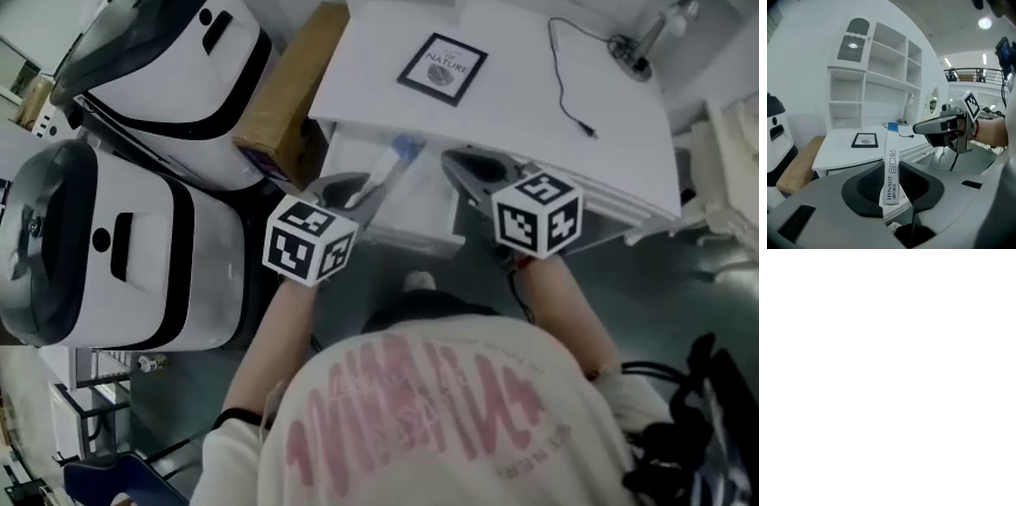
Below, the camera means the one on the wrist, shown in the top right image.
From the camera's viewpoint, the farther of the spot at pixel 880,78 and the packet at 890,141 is the spot at pixel 880,78.
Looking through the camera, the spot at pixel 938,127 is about 147 mm away.
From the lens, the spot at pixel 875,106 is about 855 mm away.
